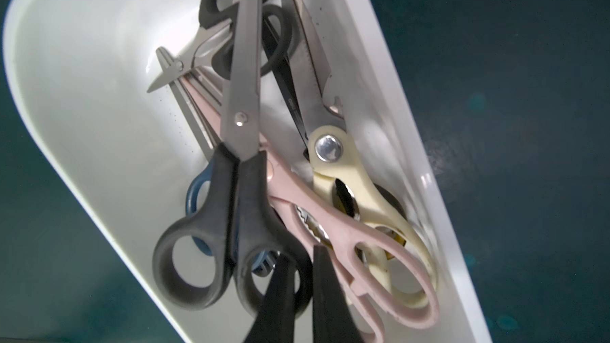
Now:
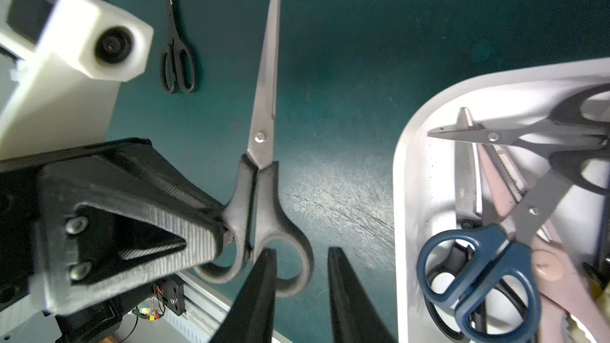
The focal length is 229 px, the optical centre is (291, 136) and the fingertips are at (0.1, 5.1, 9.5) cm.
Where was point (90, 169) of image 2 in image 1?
out of view
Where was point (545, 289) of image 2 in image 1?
[270, 191]
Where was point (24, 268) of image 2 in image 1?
out of view
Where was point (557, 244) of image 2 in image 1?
[264, 144]
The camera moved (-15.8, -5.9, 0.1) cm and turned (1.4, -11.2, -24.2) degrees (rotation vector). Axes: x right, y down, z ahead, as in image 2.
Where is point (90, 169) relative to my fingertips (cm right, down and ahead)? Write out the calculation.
In image 1: out of view, so can't triangulate
Depth: about 10.1 cm
Right of the camera = (x - centre x) * depth / focal length = (90 - 291) * 10.1 / 229 = -8.9 cm
Down from the camera = (y - centre y) * depth / focal length = (169 - 136) * 10.1 / 229 = 1.5 cm
From the fingertips = (right, down, depth) - fingertips = (-8.9, 1.5, 10.1) - (0.1, 5.1, 9.5) = (-9.0, -3.6, 0.6) cm
Between the fingers? no
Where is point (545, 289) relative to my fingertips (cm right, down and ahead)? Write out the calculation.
In image 1: (270, 191)
Lens distortion: small
With the camera's turn undone = (270, 191) rotated by (-1.4, 11.2, 24.2) degrees = (292, 192)
Shift in x = 292 - 545 = -253 px
Pixels from centre = 292 - 291 = 1 px
Depth = (focal length * move right - pixels from centre * move ahead) / shift = (229 * (-15.8) - 1 * 0.1) / (-253) = (-3618.2 - 0.1) / (-253) = -3618.3 / (-253) = 14.3 cm
Right of the camera: about 15.9 cm
Down from the camera: about 9.0 cm
From the fingertips = (right, down, depth) - fingertips = (15.9, 9.0, 14.3) - (0.1, 5.1, 9.5) = (15.8, 3.9, 4.8) cm
Between the fingers? no
